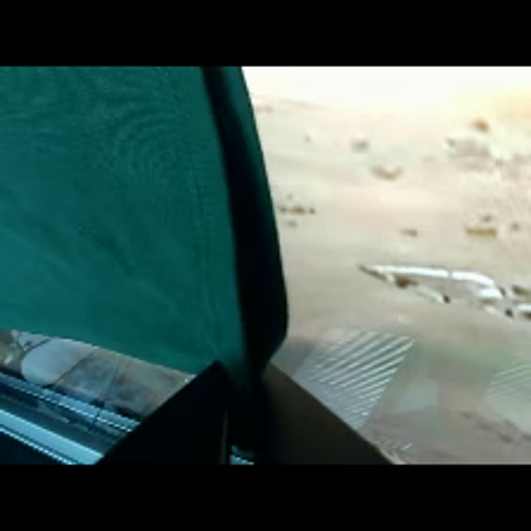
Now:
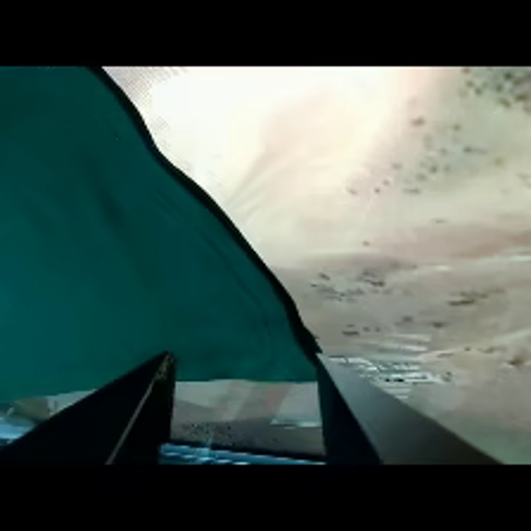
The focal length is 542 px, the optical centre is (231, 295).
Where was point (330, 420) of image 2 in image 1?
on the gripper
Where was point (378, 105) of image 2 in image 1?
out of view
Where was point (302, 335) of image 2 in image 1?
moved
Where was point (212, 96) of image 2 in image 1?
out of view
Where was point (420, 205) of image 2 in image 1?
out of view
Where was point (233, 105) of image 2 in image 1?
out of view
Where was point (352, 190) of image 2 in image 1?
out of view
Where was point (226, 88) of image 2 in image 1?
out of view
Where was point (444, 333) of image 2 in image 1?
out of view
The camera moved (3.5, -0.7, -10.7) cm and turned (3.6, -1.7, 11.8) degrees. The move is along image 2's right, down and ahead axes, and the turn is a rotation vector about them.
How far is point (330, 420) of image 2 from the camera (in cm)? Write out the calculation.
In image 1: it moves with the camera, so can't triangulate
Estimated depth ≈ 14.8 cm
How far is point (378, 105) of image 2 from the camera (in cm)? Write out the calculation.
In image 1: out of view, so can't triangulate
Estimated depth ≈ 18.6 cm
